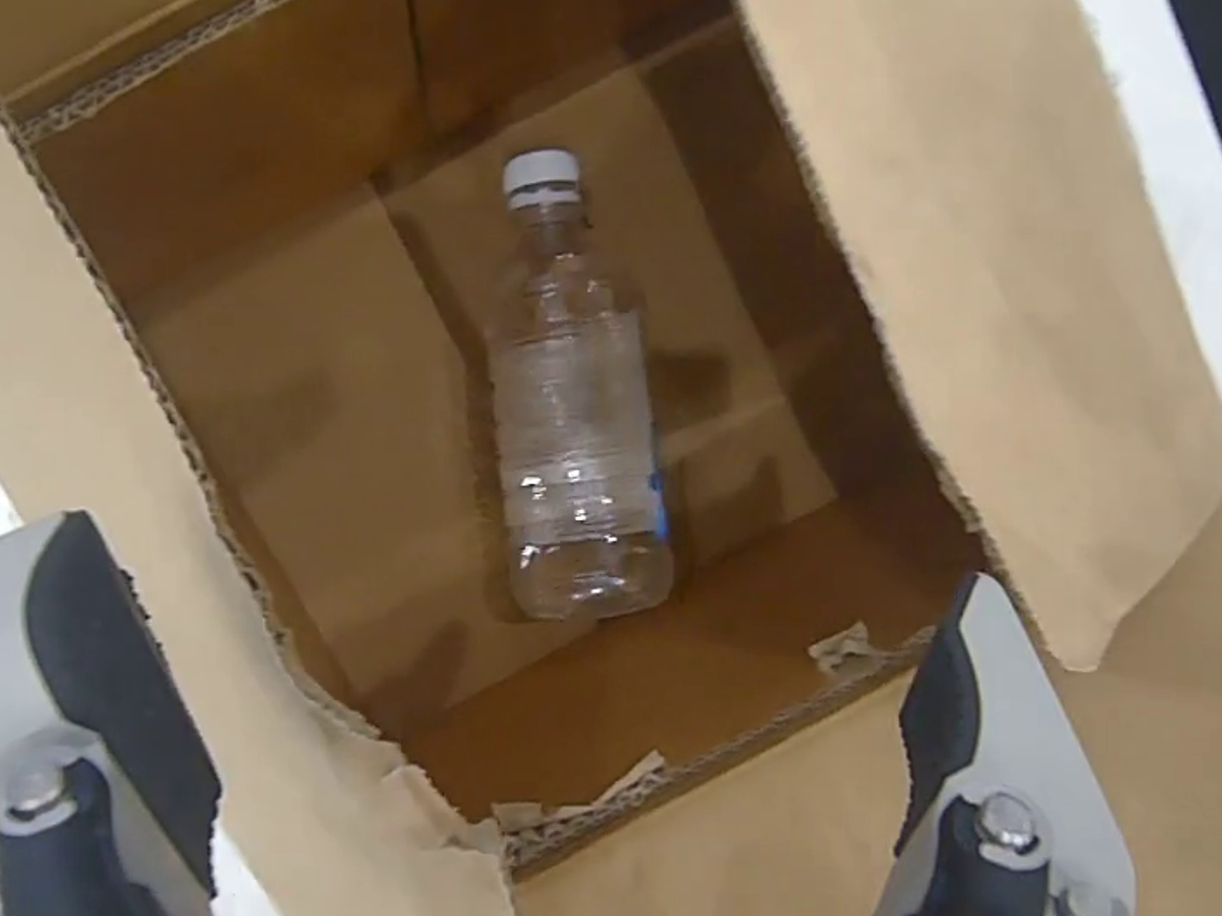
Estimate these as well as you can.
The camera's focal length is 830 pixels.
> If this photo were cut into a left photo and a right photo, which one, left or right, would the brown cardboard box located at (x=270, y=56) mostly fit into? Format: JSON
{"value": "left"}
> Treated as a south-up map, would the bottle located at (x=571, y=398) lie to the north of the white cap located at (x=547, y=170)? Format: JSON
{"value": "yes"}
